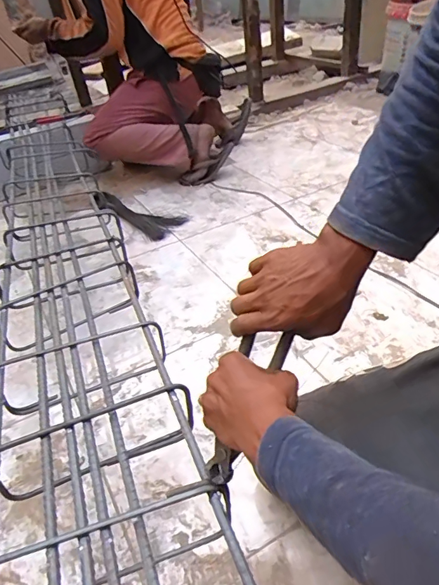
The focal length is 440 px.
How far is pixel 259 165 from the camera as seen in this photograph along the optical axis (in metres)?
1.633

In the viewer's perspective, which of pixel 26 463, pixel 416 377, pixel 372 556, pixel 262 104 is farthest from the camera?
pixel 262 104

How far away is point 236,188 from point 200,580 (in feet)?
3.913

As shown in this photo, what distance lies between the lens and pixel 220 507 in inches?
17.22

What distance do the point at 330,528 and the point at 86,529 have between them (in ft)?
0.828

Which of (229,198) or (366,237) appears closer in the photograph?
(366,237)

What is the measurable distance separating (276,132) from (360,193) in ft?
5.437

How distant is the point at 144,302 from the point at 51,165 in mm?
730

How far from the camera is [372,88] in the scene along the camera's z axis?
2265mm

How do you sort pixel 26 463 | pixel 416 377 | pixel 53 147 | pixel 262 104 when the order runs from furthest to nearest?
1. pixel 262 104
2. pixel 53 147
3. pixel 26 463
4. pixel 416 377

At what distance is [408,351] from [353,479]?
23.32 inches

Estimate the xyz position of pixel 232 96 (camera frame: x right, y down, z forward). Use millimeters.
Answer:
(70, -1059, 2375)

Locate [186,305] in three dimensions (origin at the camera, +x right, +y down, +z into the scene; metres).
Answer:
(-0.074, 0.030, 1.002)

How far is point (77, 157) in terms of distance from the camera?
1443 millimetres

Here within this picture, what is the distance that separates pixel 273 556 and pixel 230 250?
2.435 feet

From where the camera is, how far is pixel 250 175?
157.0 centimetres

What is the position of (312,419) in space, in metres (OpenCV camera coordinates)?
(0.105, 0.142, 0.495)

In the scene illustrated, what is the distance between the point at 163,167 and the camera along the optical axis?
157.5 cm

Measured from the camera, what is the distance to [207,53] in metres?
1.501

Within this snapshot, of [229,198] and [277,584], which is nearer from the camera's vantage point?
[277,584]

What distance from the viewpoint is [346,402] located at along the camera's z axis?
19.44 inches

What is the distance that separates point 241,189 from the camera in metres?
1.498

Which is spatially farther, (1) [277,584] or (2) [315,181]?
(2) [315,181]
